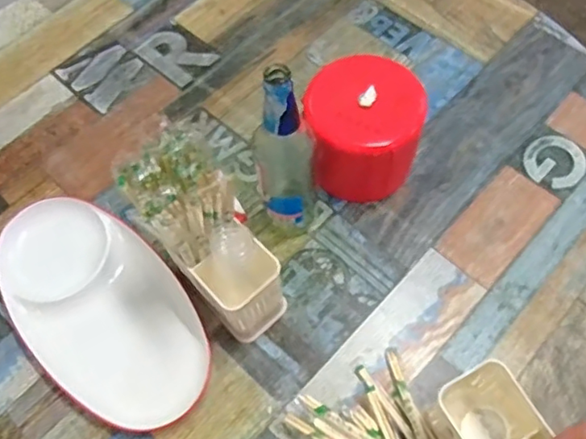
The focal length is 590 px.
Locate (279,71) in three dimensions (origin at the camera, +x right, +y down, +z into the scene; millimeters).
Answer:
(-13, -139, 554)

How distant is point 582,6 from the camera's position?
1.805 meters

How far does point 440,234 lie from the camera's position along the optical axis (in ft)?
2.534

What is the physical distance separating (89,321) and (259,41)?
49.5cm

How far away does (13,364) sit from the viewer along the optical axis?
71.9cm

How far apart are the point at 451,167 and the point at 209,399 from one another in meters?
0.435

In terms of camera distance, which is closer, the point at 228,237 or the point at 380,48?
the point at 228,237

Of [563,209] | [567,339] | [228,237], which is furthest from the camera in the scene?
[563,209]

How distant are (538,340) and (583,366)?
0.057 m

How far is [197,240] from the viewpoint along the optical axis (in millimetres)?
605

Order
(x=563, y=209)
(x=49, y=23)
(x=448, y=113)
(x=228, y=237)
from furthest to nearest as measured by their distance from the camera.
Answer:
(x=49, y=23) → (x=448, y=113) → (x=563, y=209) → (x=228, y=237)

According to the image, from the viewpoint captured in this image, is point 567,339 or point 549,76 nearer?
point 567,339

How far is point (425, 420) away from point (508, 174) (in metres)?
0.355

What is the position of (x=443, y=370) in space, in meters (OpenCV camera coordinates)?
(0.175, 0.176, 0.690)

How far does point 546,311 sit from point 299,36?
1.768 ft

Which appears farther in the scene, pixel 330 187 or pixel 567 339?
pixel 330 187

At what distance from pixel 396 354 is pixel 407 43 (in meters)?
0.493

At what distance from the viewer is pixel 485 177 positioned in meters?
0.802

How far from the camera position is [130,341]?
27.99 inches

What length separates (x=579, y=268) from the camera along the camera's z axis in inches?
29.36

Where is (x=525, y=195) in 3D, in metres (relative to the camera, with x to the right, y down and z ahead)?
(0.307, -0.032, 0.781)

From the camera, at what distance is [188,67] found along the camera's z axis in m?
0.915

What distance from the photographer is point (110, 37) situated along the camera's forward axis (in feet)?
3.098
